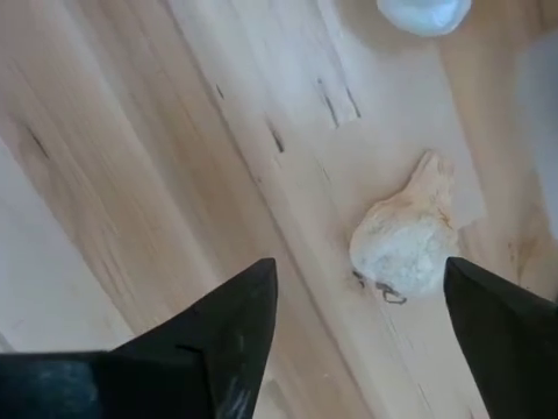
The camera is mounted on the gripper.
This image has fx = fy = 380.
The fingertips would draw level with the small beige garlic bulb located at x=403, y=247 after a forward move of 3.3cm.
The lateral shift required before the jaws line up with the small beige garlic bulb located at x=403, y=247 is 1.8cm to the right.
